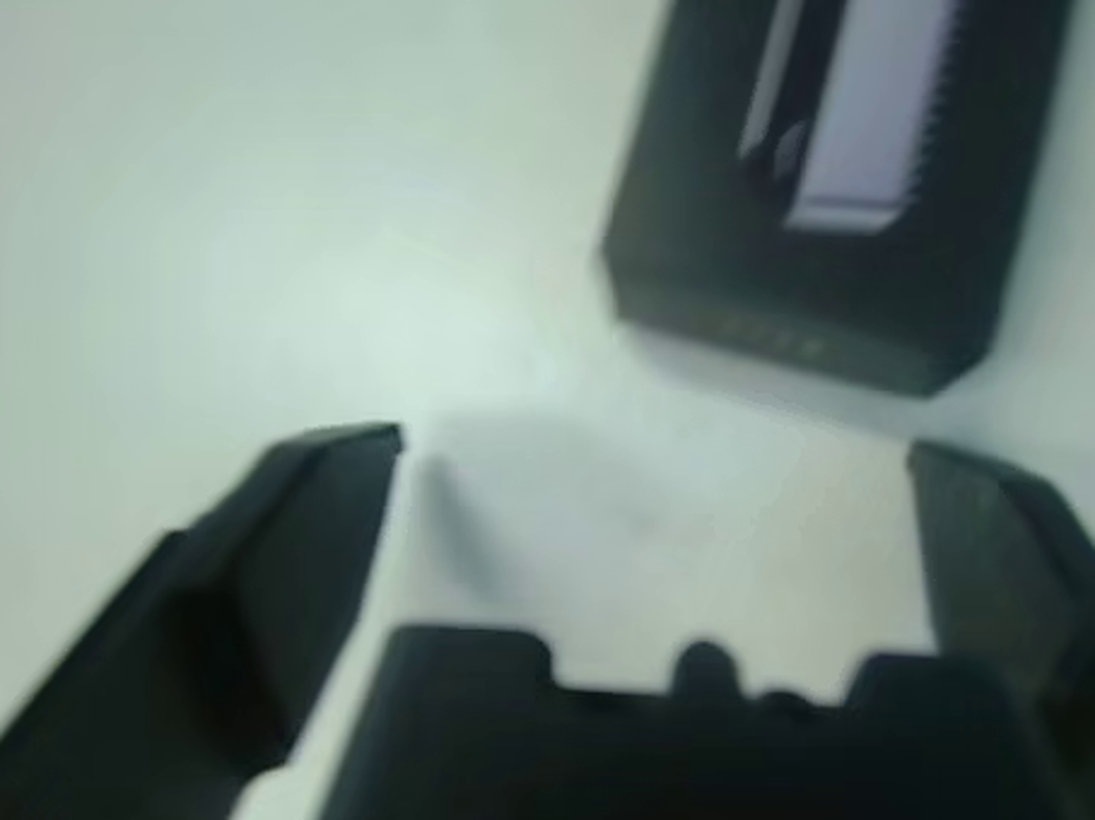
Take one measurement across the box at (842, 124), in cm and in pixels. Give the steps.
Real size ≈ 5.8 cm
Edges: (652, 78), (1034, 172)
Size in pixels = sqrt((1034 - 652)^2 + (172 - 78)^2) = 393 px
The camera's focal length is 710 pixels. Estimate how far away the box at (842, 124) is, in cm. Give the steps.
Depth = focal length * real size / size in pixels = 710 * 5.8 / 393 = 10.5 cm
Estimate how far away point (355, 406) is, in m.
0.12
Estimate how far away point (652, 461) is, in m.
0.12
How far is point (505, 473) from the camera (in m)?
0.12
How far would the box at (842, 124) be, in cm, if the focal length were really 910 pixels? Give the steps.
Depth = focal length * real size / size in pixels = 910 * 5.8 / 393 = 13.4 cm
